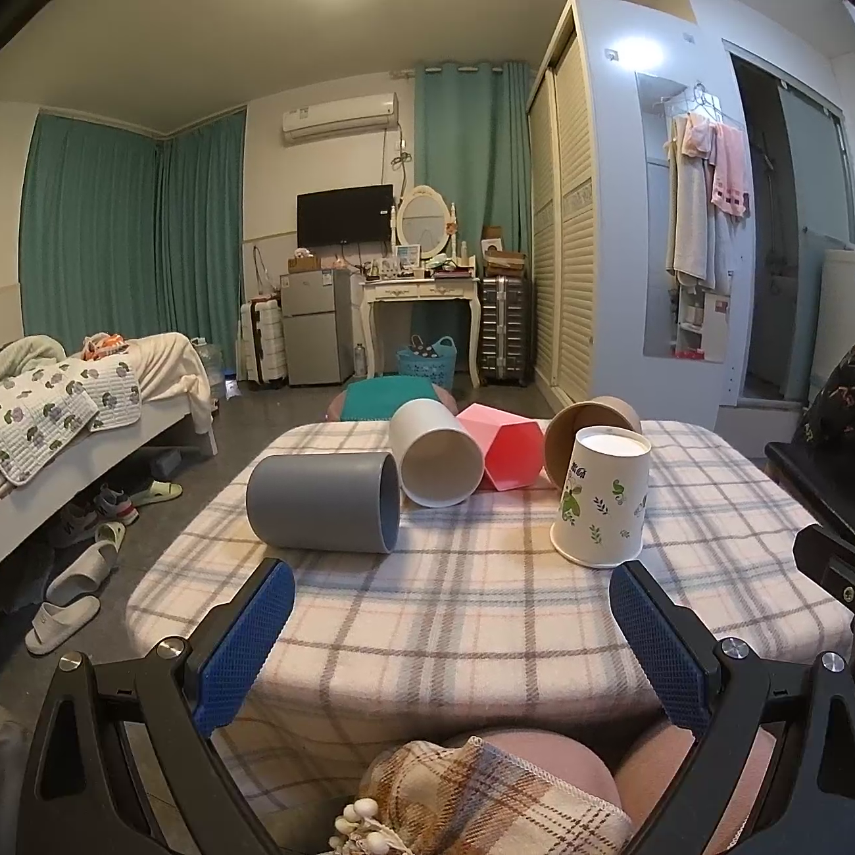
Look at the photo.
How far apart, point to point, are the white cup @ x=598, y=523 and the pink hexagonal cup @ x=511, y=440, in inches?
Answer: Around 4.7 inches.
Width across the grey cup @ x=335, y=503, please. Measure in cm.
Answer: Around 6.5 centimetres.
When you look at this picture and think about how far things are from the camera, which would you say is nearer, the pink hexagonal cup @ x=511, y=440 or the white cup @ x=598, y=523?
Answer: The white cup.
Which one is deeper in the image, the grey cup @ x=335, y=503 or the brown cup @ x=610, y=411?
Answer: The brown cup.
